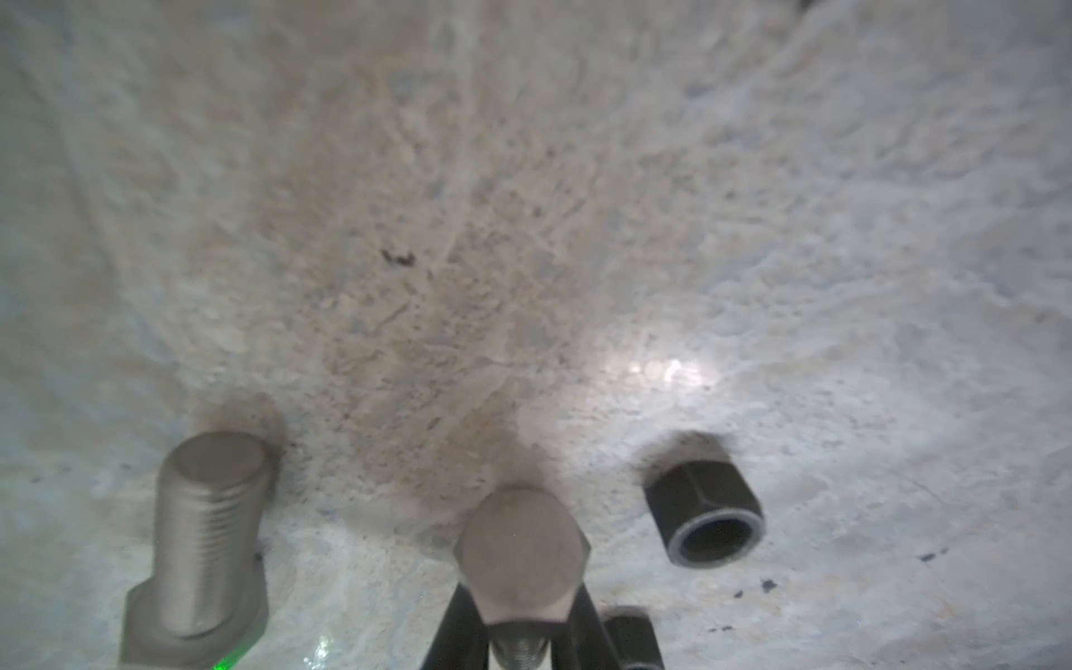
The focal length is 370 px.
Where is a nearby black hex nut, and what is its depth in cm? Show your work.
Pixel: (705, 516)
Endpoints: (687, 461), (727, 563)
Apparent size = sqrt((727 - 687)**2 + (563 - 461)**2) = 110 px
True size ~ 2.3 cm
Depth = focal length * true size / apparent size = 370 * 2.3 / 110 = 7.7 cm
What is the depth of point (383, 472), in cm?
8.0
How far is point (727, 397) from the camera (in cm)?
7.4
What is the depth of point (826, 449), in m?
0.083
